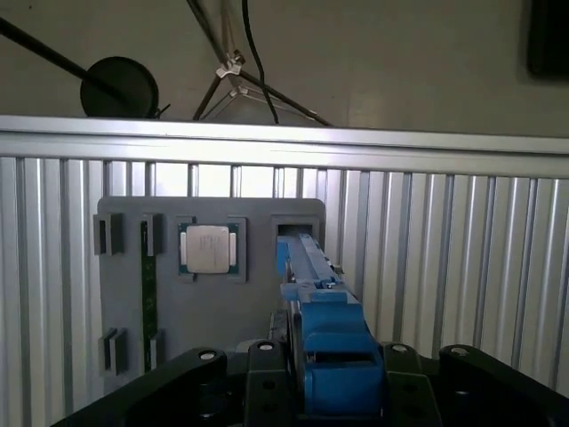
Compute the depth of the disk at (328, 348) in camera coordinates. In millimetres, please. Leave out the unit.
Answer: 106
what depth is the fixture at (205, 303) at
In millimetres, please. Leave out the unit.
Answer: 322
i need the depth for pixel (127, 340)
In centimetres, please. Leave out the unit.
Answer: 32.1
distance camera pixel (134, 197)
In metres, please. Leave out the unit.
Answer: 0.317
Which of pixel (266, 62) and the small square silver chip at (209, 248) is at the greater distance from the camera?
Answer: pixel (266, 62)
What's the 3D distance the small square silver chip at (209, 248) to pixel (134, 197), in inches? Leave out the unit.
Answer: 3.3
